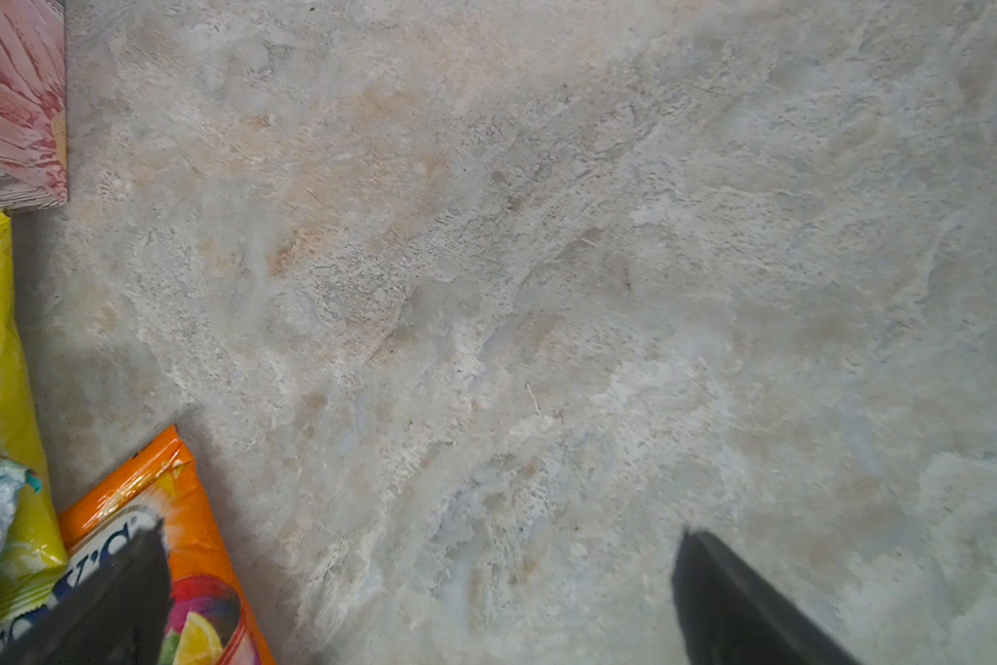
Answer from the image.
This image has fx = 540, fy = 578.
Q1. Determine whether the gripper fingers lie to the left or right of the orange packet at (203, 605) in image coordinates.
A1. right

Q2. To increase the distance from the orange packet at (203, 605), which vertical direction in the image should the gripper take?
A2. up

